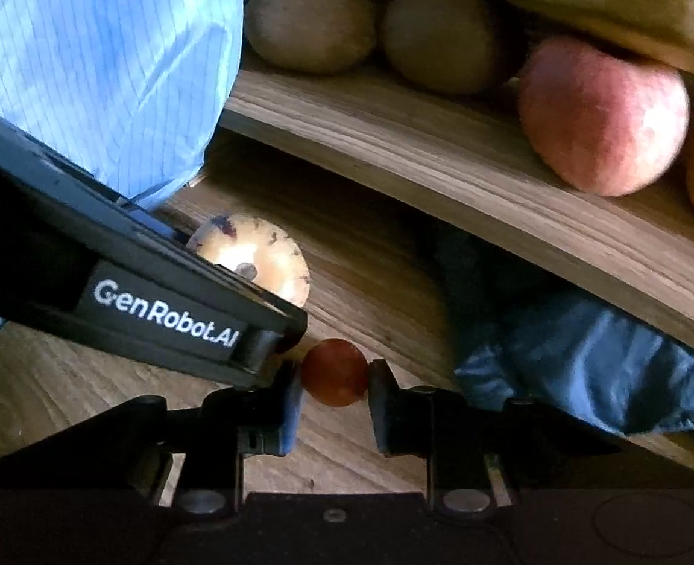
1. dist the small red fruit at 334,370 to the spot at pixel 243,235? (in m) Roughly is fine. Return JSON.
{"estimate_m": 0.06}
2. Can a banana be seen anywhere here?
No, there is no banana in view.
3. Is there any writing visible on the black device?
Yes, white lettering on it reads GenRobot.AI.
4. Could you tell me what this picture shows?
A black gripper is at a small round reddish item near wooden shelving, with a pinkish-red apple-like fruit and brown round items on the shelf, and a pale speckled round object and blue material nearby.
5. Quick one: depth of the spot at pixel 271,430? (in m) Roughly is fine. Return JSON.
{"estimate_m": 0.09}
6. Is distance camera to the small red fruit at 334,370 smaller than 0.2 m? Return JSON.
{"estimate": true}
